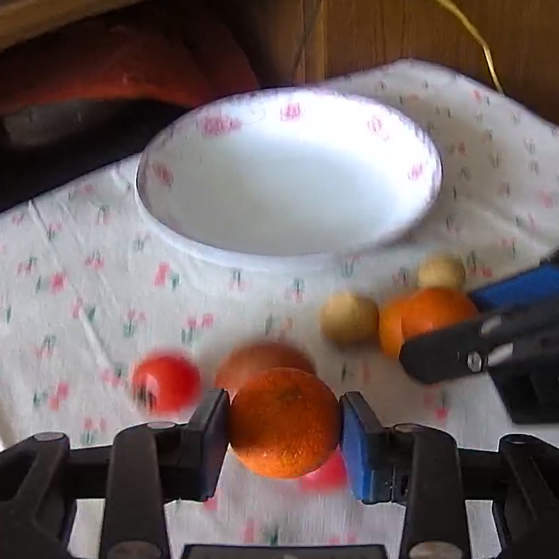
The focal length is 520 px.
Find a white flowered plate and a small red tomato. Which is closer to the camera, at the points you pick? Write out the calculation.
White flowered plate: at (274, 178), depth: about 33.0 cm
Small red tomato: at (167, 381), depth: about 20.4 cm
Depths: 20.4 < 33.0
Closer to the camera: small red tomato
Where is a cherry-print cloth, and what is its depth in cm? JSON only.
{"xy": [13, 331], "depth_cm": 24.8}
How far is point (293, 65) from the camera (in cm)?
47.3
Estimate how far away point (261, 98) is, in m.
0.36
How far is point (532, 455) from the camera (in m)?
0.08
